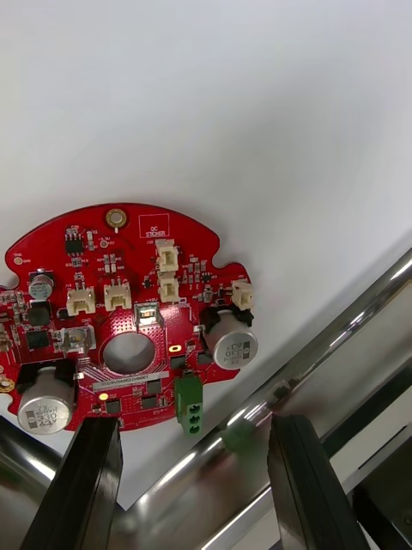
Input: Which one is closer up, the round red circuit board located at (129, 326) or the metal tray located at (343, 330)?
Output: round red circuit board
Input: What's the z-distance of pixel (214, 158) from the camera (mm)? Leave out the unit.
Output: 119
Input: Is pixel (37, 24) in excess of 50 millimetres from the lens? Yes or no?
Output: yes
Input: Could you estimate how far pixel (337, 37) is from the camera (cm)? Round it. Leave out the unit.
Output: 12
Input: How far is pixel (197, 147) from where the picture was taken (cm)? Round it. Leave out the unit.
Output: 12
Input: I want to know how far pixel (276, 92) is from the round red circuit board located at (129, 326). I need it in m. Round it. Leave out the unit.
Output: 0.10
